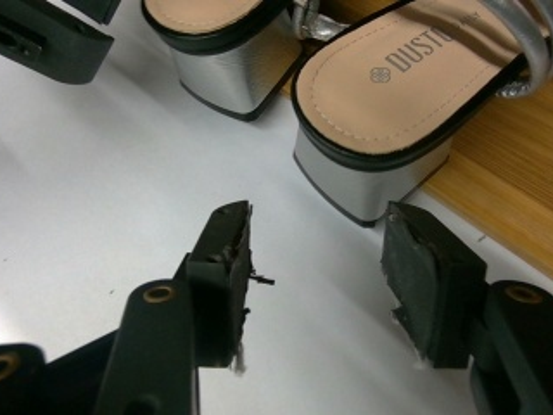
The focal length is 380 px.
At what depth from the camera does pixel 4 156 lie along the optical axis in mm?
223

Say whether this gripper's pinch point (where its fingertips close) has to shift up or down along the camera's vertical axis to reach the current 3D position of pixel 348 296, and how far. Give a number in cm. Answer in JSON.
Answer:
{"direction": "down", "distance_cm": 3.2}

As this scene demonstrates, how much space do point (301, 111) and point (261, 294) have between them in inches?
3.41

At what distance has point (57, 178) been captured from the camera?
0.210m

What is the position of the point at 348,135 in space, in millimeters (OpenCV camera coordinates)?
(22, -22, 115)

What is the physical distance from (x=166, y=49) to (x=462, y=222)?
0.188 m

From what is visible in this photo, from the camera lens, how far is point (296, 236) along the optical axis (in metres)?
0.174

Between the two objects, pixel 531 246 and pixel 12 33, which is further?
pixel 531 246

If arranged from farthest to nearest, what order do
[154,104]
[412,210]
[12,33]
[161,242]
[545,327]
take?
1. [154,104]
2. [161,242]
3. [12,33]
4. [412,210]
5. [545,327]

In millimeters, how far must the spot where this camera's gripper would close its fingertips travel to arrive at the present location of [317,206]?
65

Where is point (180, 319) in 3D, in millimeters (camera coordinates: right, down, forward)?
(-16, 19, 63)

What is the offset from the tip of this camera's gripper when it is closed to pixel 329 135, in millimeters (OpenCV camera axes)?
(5, -29, 3)

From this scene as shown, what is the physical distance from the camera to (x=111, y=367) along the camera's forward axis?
0.054m

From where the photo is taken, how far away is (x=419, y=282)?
0.082 m

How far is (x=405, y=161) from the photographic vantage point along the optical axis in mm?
113

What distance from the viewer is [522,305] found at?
6.5cm

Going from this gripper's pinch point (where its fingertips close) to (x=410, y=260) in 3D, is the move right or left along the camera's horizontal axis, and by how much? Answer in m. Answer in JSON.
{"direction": "right", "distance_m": 0.020}

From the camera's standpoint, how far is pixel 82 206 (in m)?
0.202

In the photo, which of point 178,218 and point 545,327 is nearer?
point 545,327

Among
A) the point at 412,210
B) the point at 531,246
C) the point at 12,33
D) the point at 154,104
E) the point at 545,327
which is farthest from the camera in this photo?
the point at 154,104

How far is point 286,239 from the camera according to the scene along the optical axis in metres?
0.174

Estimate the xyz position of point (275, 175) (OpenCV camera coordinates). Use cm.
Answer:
(0.0, -1.6, 18.5)

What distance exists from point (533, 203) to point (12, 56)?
199 mm

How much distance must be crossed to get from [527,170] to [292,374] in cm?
13.3

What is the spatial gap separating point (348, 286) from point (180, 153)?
11.0 cm

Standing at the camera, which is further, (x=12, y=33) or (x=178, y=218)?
(x=178, y=218)

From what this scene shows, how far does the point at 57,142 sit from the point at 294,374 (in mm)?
182
